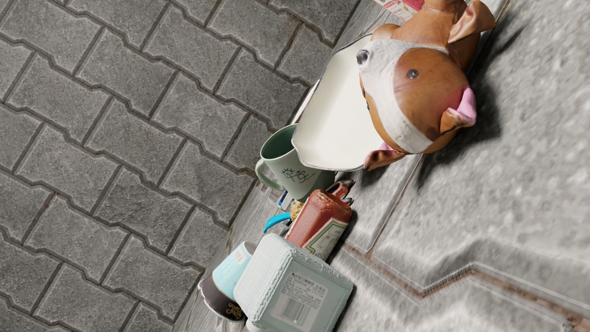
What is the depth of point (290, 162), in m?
0.63
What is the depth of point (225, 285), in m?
0.74
